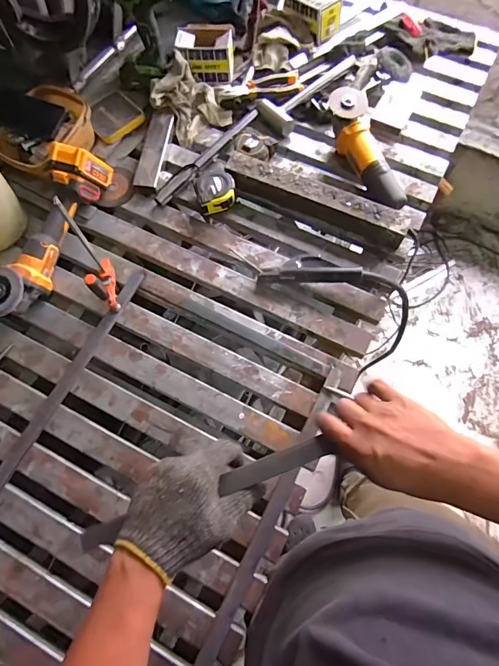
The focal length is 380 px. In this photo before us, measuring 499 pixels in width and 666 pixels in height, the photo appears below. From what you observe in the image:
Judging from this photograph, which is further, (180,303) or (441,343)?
(441,343)

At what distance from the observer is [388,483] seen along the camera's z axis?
14.65 inches

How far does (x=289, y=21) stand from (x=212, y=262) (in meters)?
0.648

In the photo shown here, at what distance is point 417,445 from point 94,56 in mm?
1106

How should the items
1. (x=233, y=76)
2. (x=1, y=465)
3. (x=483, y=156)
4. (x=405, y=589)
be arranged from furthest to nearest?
(x=483, y=156)
(x=233, y=76)
(x=1, y=465)
(x=405, y=589)

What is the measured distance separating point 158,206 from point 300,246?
1.024 ft

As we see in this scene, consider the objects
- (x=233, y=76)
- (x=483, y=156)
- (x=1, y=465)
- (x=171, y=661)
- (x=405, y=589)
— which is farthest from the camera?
(x=483, y=156)

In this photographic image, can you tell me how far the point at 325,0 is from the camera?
2.905 feet

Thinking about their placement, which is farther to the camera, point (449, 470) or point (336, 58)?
point (336, 58)

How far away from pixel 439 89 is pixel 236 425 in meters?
0.912

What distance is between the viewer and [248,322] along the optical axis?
0.733m

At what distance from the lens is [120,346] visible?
0.715 metres

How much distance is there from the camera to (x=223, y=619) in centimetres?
56.4

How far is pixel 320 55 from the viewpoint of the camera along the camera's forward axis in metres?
0.911

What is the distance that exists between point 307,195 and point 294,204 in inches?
2.34

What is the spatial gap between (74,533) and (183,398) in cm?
27.2

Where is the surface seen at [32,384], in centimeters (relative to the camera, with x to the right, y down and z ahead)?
(-43.3, 10.2, 76.2)

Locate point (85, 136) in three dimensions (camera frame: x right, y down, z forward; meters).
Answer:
(-0.344, -0.413, 0.805)

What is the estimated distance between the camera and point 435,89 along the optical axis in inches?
35.46

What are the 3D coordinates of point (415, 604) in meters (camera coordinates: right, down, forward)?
(0.138, 0.225, 0.309)

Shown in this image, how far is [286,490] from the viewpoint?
62.4cm

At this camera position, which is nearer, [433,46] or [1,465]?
[1,465]

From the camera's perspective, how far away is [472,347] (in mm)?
1542
